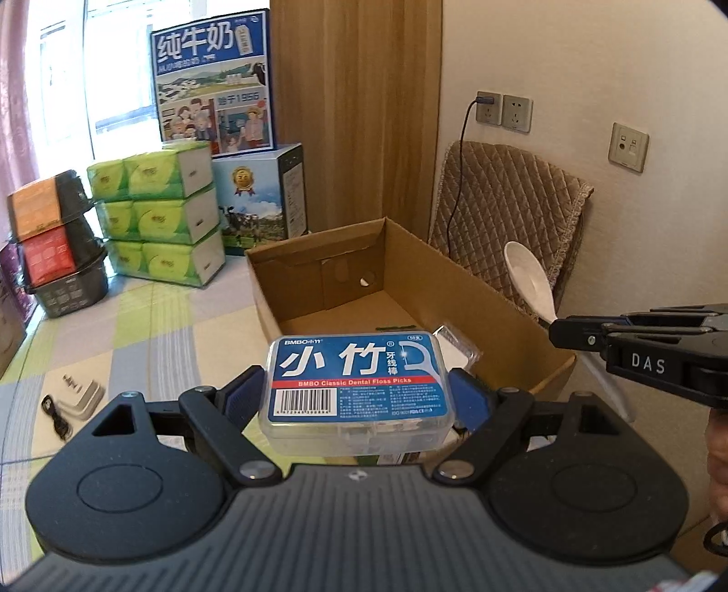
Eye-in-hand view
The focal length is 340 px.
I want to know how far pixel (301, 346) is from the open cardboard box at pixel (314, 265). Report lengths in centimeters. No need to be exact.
32 centimeters
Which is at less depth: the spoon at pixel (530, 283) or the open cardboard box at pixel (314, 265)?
the spoon
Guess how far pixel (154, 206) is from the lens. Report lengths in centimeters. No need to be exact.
49 centimeters
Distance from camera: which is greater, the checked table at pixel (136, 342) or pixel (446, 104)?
pixel (446, 104)
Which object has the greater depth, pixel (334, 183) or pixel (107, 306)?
pixel (334, 183)
